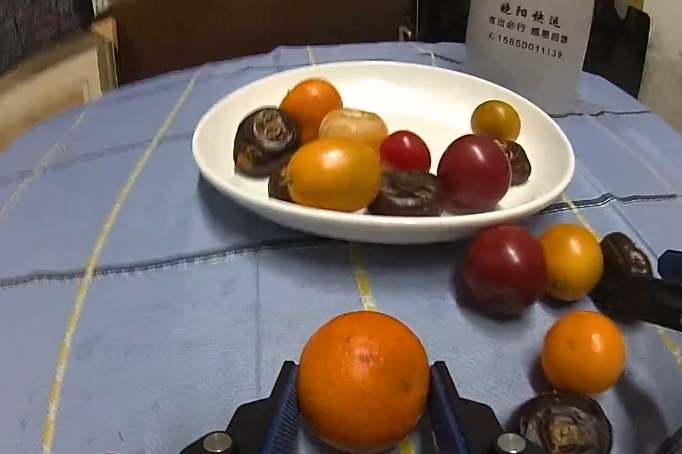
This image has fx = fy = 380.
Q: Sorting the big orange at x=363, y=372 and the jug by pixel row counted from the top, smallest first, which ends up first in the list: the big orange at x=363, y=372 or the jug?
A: the jug
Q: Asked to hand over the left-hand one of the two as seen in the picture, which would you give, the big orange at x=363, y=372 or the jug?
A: the big orange
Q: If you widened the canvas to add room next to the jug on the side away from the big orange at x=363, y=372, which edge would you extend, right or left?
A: right
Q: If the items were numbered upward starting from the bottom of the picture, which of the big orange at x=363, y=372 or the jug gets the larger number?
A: the jug
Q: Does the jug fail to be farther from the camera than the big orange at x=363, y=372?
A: no
